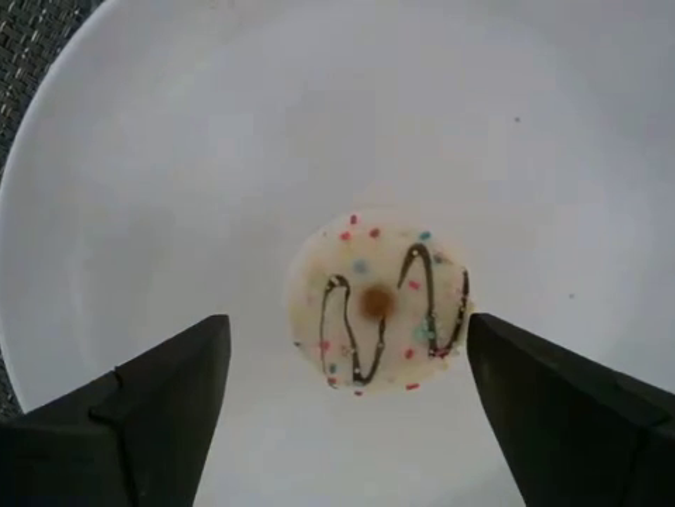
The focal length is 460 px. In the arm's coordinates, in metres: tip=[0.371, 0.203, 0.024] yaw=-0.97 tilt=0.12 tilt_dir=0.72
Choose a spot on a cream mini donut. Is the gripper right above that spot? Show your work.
Cream mini donut: at (378, 299)
Going straight down, the gripper lands at: (353, 337)
Error right in the image ≈ 0.006 m
Error up in the image ≈ 0.010 m
Image right, in the arm's axes = (cos(yaw), sin(yaw)) = (cos(-0.97), sin(-0.97)) = (0.565, -0.825)
Image up, in the arm's axes = (-sin(yaw), cos(yaw)) = (0.825, 0.565)
Move = error right · image right + error up · image up = 0.006 · (0.565, -0.825) + 0.010 · (0.825, 0.565) = (0.012, 0.001) m
Target = tip + move = (0.371, 0.203) + (0.012, 0.001) = (0.383, 0.204) m
Distance to move = √(0.012² + 0.001²) = 0.012 m
Lined up (within 0.02 m)? 0.012 < 0.02, so yes
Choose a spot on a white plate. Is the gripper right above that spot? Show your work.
White plate: at (139, 168)
Going straight down, the gripper lands at: (353, 337)
Error right in the image ≈ -0.052 m
Error up in the image ≈ 0.041 m
Image right, in the arm's axes = (cos(yaw), sin(yaw)) = (cos(-0.97), sin(-0.97)) = (0.565, -0.825)
Image up, in the arm's axes = (-sin(yaw), cos(yaw)) = (0.825, 0.565)
Move = error right · image right + error up · image up = -0.052 · (0.565, -0.825) + 0.041 · (0.825, 0.565) = (0.004, 0.066) m
Target = tip + move = (0.371, 0.203) + (0.004, 0.066) = (0.375, 0.269) m
Distance to move = √(0.004² + 0.066²) = 0.066 m
Lined up (within 0.02 m)? 0.066 ≥ 0.02, so no
